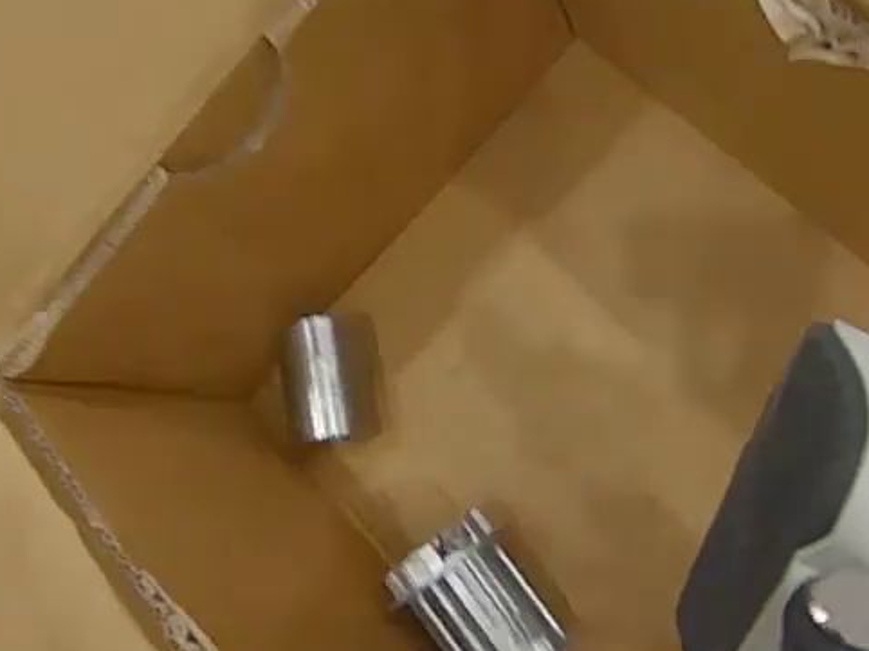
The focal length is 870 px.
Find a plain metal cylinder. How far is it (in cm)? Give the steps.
Position in the image: (323, 354)
Opposite edges: (320, 315), (336, 442)
Size in the image = sqrt((336 - 320)**2 + (442 - 315)**2) = 128 px
Physical size ~ 5.4 cm
Distance from the camera = focal length * physical size / size in the image = 870 * 5.4 / 128 = 36.7 cm
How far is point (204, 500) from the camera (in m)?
0.31
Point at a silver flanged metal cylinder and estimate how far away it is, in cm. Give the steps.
Position in the image: (458, 585)
Opposite edges: (440, 647), (531, 585)
Size in the image = sqrt((531 - 440)**2 + (647 - 585)**2) = 110 px
Physical size ~ 4.0 cm
Distance from the camera = focal length * physical size / size in the image = 870 * 4.0 / 110 = 31.6 cm
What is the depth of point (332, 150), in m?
0.32
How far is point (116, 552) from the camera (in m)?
0.25
